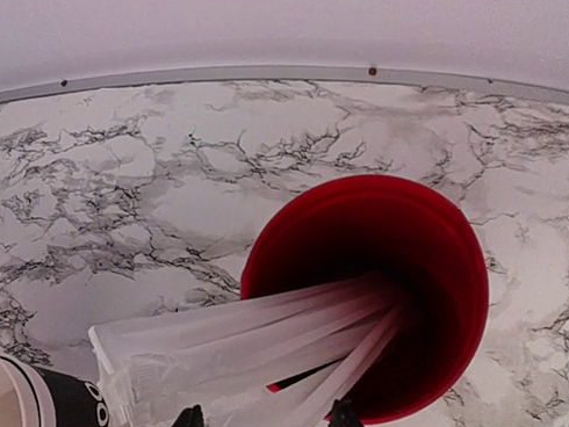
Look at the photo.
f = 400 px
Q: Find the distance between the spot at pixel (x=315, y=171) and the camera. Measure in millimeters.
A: 353
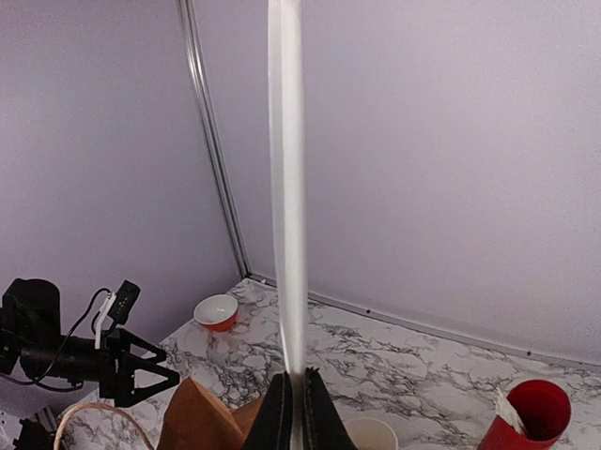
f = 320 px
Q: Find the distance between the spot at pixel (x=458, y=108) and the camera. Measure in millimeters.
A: 476
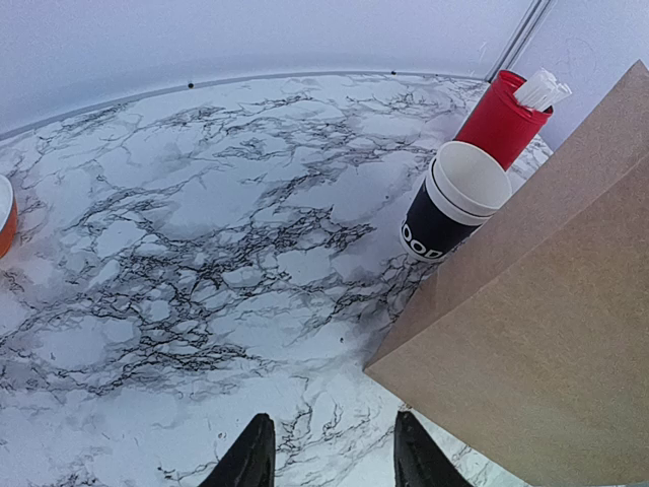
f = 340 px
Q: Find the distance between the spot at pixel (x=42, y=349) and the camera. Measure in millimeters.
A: 238
